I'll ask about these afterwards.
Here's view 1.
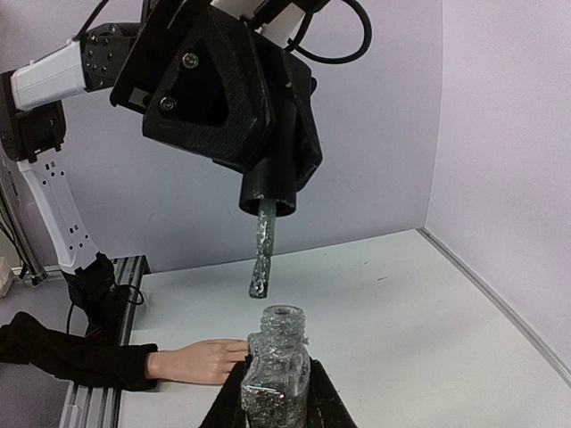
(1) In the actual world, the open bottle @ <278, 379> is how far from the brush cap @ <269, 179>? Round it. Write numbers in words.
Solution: Five centimetres.
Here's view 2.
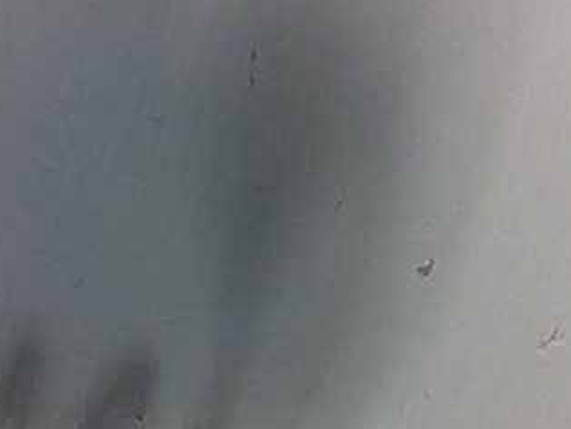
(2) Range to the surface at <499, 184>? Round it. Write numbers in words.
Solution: Fifteen centimetres.
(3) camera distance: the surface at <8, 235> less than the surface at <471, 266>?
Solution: Yes.
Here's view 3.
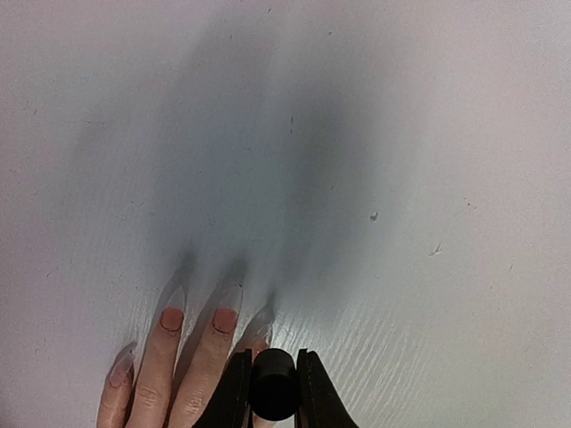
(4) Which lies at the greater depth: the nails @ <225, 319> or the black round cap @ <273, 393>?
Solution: The nails.
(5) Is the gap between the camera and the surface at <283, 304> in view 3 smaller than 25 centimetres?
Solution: Yes.
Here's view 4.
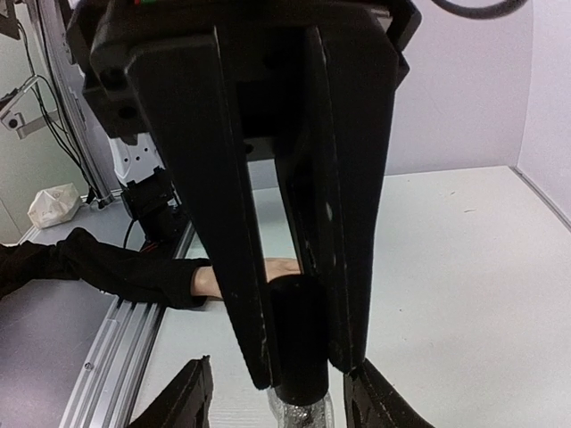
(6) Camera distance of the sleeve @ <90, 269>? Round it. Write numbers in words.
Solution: Forty-four centimetres.
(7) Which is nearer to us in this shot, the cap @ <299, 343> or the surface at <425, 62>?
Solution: The cap @ <299, 343>.
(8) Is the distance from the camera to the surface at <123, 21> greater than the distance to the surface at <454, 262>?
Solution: No.
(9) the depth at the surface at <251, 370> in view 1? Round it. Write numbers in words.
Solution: Eight centimetres.
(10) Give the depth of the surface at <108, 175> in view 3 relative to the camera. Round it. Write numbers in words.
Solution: Fourteen centimetres.
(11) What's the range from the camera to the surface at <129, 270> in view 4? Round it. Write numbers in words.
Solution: Forty-four centimetres.
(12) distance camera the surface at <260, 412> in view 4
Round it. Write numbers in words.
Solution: Twenty-eight centimetres.
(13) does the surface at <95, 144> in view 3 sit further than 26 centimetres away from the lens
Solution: No.
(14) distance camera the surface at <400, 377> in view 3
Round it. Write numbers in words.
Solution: Fifteen centimetres.
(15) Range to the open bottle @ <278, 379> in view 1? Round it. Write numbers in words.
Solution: Seven centimetres.
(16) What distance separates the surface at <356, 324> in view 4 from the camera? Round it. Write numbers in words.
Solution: Six centimetres.
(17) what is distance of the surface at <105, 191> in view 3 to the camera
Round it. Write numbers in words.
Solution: Fourteen centimetres.
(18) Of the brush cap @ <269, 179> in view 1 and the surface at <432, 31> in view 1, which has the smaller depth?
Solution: The brush cap @ <269, 179> in view 1.
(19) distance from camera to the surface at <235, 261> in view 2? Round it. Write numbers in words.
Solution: Thirteen centimetres.
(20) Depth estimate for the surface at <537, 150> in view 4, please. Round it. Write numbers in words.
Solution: Fifty-one centimetres.
